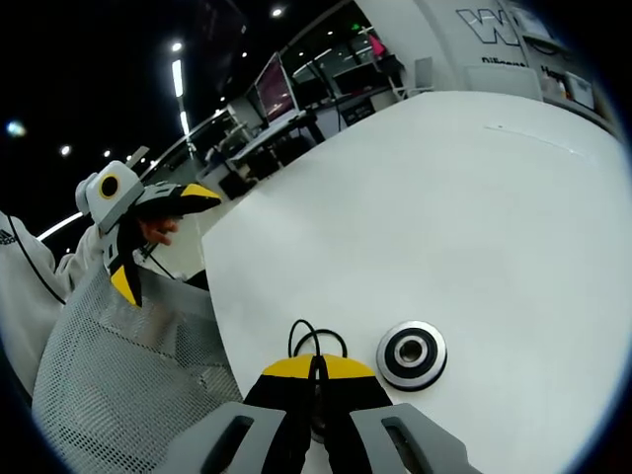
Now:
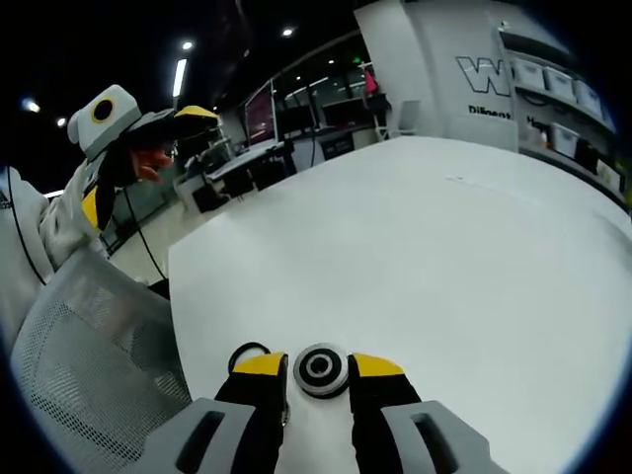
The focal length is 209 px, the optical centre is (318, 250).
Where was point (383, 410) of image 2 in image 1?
on the gripper
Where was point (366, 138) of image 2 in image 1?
[386, 100]
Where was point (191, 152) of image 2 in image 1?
[209, 143]
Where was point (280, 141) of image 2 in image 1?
[302, 110]
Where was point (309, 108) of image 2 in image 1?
[320, 80]
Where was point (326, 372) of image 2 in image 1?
[420, 359]
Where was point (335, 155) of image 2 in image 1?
[357, 120]
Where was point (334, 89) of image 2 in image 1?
[340, 59]
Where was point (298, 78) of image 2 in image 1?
[301, 54]
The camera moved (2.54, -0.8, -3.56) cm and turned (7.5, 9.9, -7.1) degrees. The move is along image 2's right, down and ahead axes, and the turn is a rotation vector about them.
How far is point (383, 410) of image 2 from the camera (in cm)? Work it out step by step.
In image 1: it moves with the camera, so can't triangulate
Estimated depth ≈ 5.0 cm
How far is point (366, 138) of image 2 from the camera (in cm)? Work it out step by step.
In image 1: (386, 100)
Lens distortion: too large to triangulate
Estimated depth ≈ 211.5 cm
